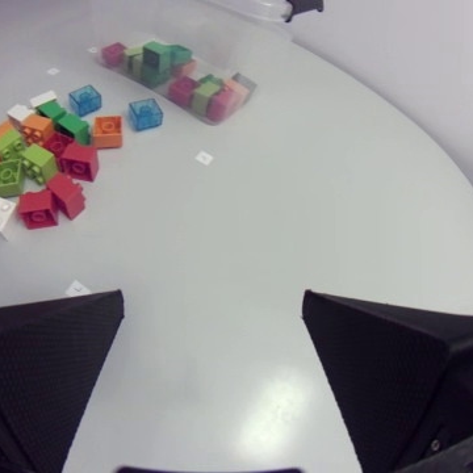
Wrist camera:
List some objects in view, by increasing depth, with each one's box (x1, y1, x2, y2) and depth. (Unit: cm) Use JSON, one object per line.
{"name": "red toy block", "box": [16, 189, 58, 230], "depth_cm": 22.2}
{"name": "red toy block", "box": [46, 173, 85, 219], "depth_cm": 23.6}
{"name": "green toy block", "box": [22, 143, 58, 184], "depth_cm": 24.4}
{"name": "red toy block", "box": [59, 143, 99, 181], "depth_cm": 25.6}
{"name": "orange toy block", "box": [21, 114, 54, 146], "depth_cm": 26.4}
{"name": "white toy block", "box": [7, 105, 34, 130], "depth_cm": 26.7}
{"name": "green toy block", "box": [55, 113, 89, 146], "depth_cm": 27.4}
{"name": "green toy block", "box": [37, 101, 67, 122], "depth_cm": 28.0}
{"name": "clear plastic container", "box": [91, 0, 292, 125], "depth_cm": 28.8}
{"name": "orange toy block", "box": [92, 116, 122, 148], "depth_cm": 29.4}
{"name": "green toy block", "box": [171, 45, 192, 66], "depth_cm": 29.8}
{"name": "blue translucent toy block", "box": [70, 85, 101, 117], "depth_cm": 31.6}
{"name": "blue translucent toy block", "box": [129, 99, 163, 131], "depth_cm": 32.1}
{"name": "green toy block", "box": [191, 81, 221, 116], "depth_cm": 33.1}

